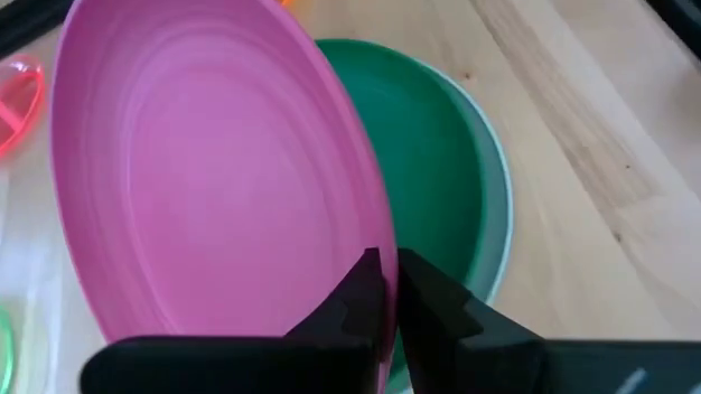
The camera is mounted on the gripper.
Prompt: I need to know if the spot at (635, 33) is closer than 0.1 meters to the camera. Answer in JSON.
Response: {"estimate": false}

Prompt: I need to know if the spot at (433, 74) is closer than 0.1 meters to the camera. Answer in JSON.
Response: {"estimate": false}

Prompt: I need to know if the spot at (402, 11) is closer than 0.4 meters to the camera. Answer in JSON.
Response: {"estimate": true}

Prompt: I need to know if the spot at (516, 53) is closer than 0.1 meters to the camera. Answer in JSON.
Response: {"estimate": false}

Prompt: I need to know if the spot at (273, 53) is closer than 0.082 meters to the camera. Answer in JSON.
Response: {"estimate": false}

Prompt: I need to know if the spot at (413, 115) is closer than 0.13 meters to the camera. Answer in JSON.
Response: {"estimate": false}

